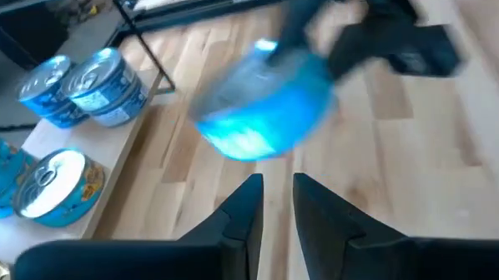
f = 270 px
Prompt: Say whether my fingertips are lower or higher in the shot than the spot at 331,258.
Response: Higher

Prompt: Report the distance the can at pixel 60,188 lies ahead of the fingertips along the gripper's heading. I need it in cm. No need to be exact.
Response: 15 cm

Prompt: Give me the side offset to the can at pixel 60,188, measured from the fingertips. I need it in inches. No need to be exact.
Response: 8 in left

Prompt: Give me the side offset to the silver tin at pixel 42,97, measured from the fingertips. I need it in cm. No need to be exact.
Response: 29 cm left

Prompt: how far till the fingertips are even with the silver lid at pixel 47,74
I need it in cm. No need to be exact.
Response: 28 cm

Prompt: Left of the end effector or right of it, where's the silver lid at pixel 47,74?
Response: Left

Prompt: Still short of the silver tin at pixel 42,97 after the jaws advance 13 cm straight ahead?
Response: Yes

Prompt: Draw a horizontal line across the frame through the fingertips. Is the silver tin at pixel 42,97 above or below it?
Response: Above

